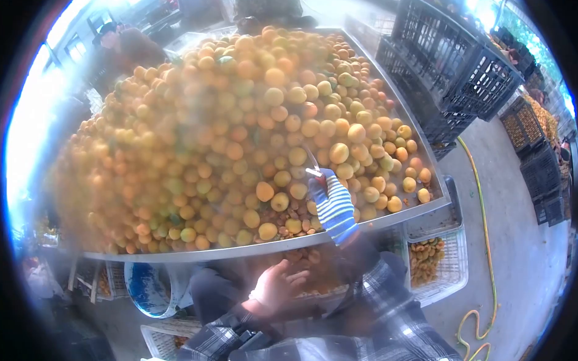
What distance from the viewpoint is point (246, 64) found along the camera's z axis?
409 millimetres

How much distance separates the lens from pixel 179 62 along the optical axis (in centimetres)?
40.2

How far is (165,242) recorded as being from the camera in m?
0.462

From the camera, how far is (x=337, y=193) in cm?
32.8

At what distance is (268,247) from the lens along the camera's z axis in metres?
0.410

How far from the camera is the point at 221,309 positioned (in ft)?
1.102

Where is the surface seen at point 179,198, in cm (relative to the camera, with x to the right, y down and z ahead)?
(-31.6, 5.0, 47.9)

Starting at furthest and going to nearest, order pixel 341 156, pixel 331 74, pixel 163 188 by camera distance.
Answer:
pixel 331 74 > pixel 163 188 > pixel 341 156

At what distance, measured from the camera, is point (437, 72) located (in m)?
0.392

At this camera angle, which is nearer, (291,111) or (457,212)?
(291,111)

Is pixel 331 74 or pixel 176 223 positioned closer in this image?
pixel 176 223

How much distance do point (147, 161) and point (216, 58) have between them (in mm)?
368

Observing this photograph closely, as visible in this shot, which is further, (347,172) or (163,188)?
(163,188)

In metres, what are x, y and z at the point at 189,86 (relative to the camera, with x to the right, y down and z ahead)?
(-0.278, -0.263, 0.427)

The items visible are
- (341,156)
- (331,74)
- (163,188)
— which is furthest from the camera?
(331,74)

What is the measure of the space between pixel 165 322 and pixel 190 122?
92.2 cm

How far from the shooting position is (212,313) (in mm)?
328

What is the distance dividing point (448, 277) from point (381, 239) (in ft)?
1.389

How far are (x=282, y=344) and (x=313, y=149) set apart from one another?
1.521 ft

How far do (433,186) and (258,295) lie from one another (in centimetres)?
56.9

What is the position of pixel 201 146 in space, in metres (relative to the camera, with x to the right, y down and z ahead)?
(-0.234, -0.092, 0.460)

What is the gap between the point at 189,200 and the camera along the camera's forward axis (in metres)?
0.486

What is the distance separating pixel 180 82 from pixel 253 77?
8.59 inches
